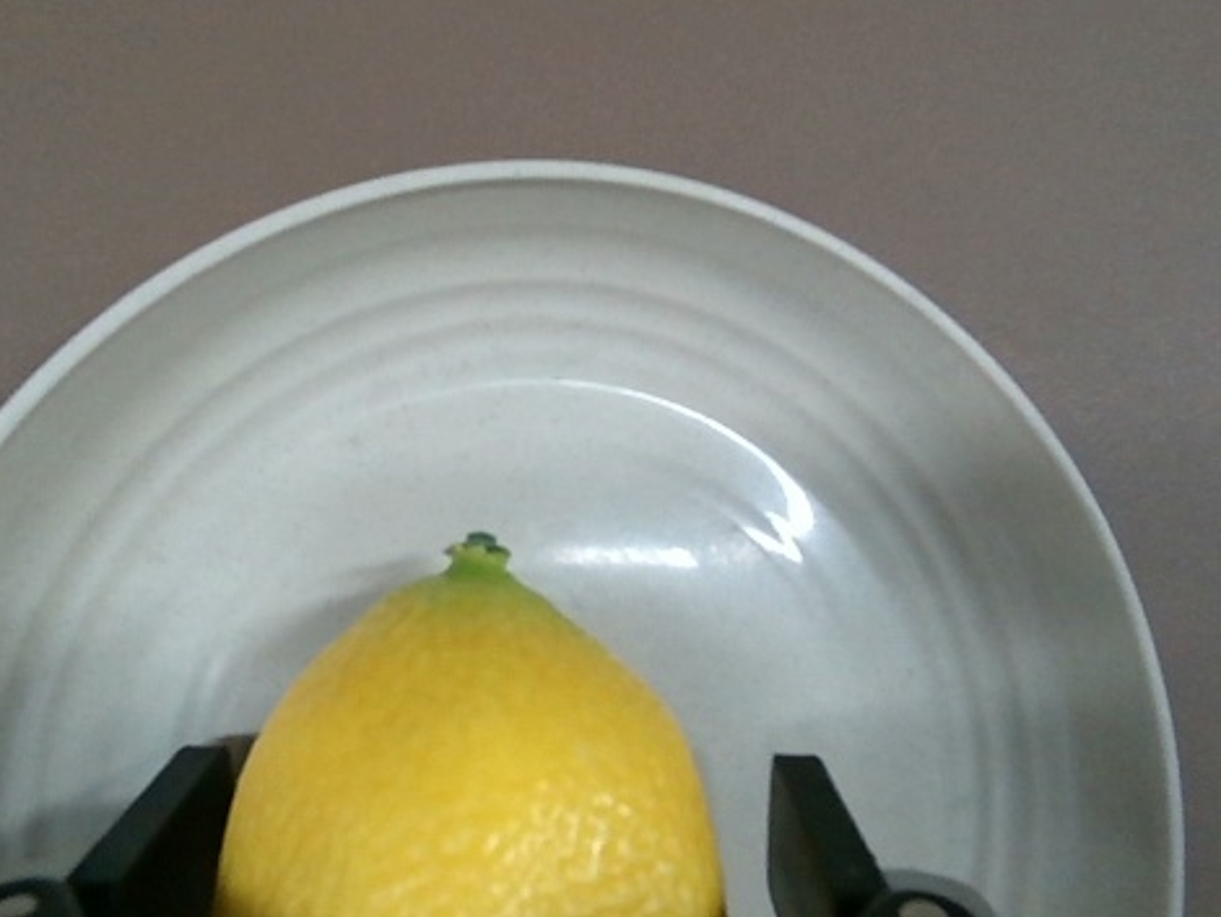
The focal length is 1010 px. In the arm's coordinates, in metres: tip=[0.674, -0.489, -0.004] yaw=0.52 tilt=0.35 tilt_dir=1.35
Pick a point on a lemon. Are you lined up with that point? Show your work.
Lemon: at (466, 837)
Going straight down, the gripper lands at: (500, 810)
Offset right in the image ≈ -0.015 m
Offset up in the image ≈ 0.011 m (as if seen from straight overhead; perspective puts the point's pixel below the landing spot)
Image right, in the arm's axes = (cos(yaw), sin(yaw)) = (cos(0.52), sin(0.52)) = (0.868, 0.497)
Image up, in the arm's axes = (-sin(yaw), cos(yaw)) = (-0.497, 0.868)
Move = offset right × image right + offset up × image up = -0.015 × (0.868, 0.497) + 0.011 × (-0.497, 0.868) = (-0.018, 0.002) m
Goal = tip + move = (0.674, -0.489) + (-0.018, 0.002) = (0.656, -0.487) m
Distance to move = √((-0.018)² + 0.002²) = 0.018 m
Lined up (within 0.02 m)? 0.018 < 0.02, so yes
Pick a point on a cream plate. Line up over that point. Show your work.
Cream plate: at (505, 315)
Going straight down, the gripper lands at: (500, 810)
Offset right in the image ≈ -0.001 m
Offset up in the image ≈ 0.079 m
Image right, in the arm's axes = (cos(yaw), sin(yaw)) = (cos(0.52), sin(0.52)) = (0.868, 0.497)
Image up, in the arm's axes = (-sin(yaw), cos(yaw)) = (-0.497, 0.868)
Move = offset right × image right + offset up × image up = -0.001 × (0.868, 0.497) + 0.079 × (-0.497, 0.868) = (-0.040, 0.068) m
Goal = tip + move = (0.674, -0.489) + (-0.040, 0.068) = (0.634, -0.421) m
Distance to move = √((-0.040)² + 0.068²) = 0.079 m
Lined up to begin with (within 0.02 m)? 0.079 ≥ 0.02, so no
